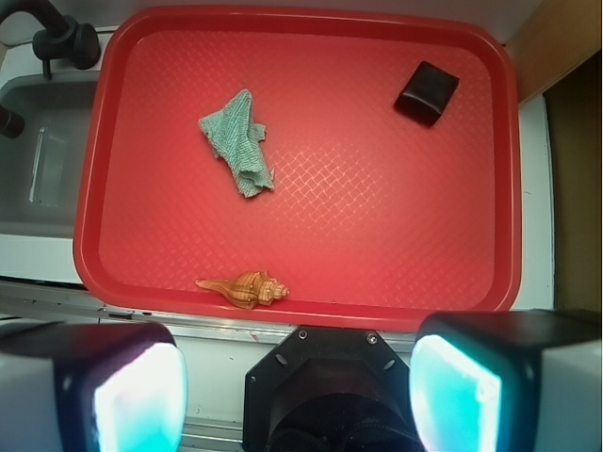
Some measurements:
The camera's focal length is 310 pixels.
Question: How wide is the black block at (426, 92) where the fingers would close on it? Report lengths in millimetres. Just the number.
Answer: 42

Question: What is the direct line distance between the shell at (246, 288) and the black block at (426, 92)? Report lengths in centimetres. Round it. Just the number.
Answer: 25

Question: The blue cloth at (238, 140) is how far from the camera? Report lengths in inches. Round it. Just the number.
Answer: 11

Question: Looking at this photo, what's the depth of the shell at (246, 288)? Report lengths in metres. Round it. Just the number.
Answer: 0.27

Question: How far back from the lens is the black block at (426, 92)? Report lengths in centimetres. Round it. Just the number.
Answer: 28

